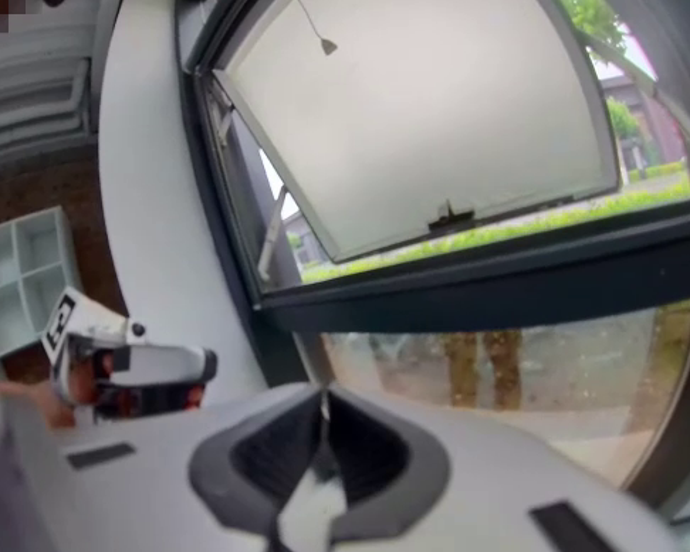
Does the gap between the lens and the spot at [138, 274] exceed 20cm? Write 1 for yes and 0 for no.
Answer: 1
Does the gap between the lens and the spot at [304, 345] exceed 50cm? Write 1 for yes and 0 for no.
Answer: 1
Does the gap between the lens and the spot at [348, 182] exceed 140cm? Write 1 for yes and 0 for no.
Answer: 0
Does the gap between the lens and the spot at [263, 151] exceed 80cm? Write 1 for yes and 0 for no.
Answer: 0
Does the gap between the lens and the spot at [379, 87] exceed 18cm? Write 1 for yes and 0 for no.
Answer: 1
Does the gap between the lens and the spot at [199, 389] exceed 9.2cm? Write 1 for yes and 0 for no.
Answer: 1
